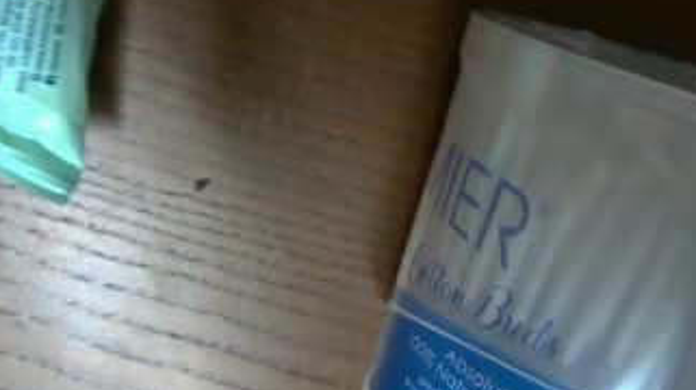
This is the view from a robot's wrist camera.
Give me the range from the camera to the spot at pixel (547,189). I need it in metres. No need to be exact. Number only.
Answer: 0.11
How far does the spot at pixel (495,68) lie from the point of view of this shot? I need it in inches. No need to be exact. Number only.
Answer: 5
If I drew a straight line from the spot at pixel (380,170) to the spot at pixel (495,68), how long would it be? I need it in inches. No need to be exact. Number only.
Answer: 2
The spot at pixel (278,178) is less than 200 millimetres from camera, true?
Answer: Yes
